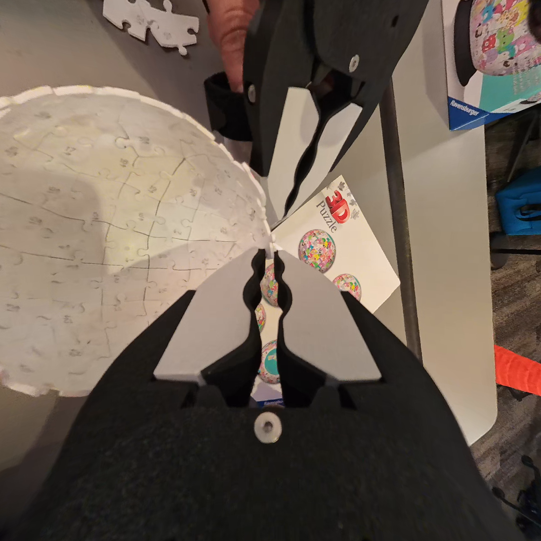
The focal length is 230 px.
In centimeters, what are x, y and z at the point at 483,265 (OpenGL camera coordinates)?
(31.0, 0.8, -33.0)

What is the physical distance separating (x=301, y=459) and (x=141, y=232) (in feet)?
0.562

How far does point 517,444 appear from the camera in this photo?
177.3 centimetres

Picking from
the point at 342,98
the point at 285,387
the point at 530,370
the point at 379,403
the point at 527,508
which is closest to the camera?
the point at 379,403

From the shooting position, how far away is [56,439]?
6.49 inches

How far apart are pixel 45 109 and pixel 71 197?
0.057 m

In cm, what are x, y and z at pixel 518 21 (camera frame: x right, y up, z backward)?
(23.0, 23.1, -21.1)

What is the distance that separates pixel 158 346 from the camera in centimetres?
7.0

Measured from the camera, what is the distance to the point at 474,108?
10.00 inches

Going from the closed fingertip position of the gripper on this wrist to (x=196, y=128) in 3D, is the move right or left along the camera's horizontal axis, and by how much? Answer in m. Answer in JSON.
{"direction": "left", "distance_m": 0.033}

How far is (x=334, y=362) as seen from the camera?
0.067 m

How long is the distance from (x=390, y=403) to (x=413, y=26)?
0.160m

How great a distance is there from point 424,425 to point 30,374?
137mm

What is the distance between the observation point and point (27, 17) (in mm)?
141

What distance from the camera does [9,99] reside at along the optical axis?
0.074 m

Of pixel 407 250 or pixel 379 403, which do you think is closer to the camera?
pixel 379 403

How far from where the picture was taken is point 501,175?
53.94 inches

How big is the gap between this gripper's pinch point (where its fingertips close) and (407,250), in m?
0.212

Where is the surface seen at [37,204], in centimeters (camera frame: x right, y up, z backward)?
(-12.0, 3.4, -11.7)

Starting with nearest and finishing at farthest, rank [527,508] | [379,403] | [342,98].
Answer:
[379,403]
[342,98]
[527,508]

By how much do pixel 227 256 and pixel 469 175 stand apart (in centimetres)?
34.5

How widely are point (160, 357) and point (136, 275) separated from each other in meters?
0.123

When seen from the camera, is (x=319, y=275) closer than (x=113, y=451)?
No

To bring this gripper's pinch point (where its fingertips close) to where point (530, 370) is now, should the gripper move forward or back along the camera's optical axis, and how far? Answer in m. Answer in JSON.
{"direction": "forward", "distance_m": 1.025}

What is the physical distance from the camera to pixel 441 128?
0.907 feet

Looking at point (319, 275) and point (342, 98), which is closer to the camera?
point (319, 275)

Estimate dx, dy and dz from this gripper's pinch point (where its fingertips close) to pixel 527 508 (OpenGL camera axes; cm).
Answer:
(211.3, -196.5, -172.2)
